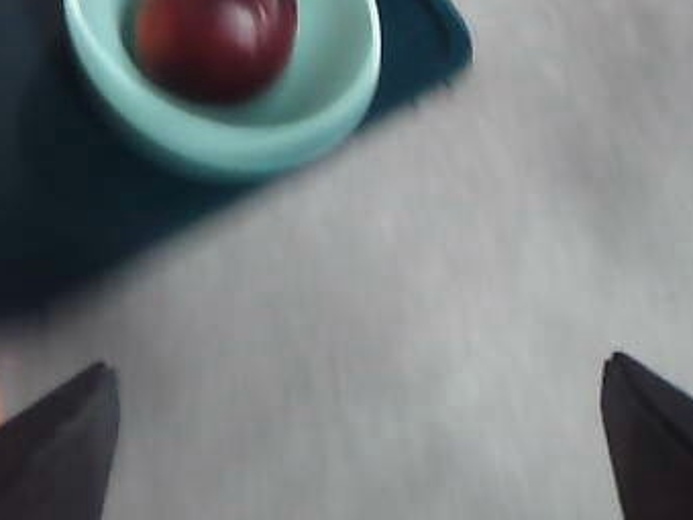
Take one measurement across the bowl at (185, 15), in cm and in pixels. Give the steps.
Actual size ≈ 12.1 cm
Edge pixels: (66, 15), (376, 15)
Size in pixels = 376 − 66 = 310 px
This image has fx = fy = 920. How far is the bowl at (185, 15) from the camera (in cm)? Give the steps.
Depth = focal length × actual size / size in pixels = 920 × 12.1 / 310 = 35.9 cm
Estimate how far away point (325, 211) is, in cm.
39.6
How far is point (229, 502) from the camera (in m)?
0.331
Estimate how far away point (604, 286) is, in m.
0.442
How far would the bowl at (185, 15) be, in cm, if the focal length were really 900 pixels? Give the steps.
Depth = focal length × actual size / size in pixels = 900 × 12.1 / 310 = 35.1 cm
